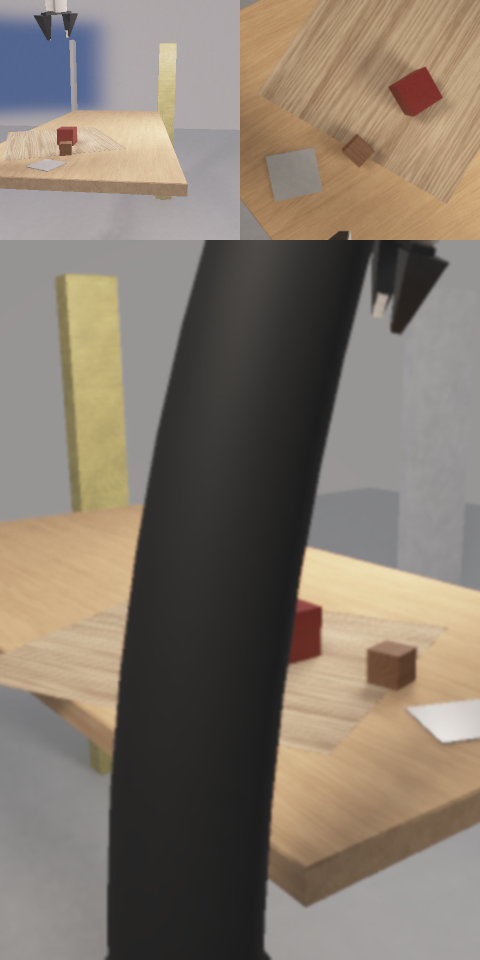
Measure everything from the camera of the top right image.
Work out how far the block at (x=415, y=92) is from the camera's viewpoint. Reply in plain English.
It's roughly 15.5 inches from the lens.

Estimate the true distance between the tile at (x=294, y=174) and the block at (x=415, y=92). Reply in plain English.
Just about 8.8 inches.

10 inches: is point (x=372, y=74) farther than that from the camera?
Yes.

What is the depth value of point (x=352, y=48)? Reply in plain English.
Looks like 17.1 inches.

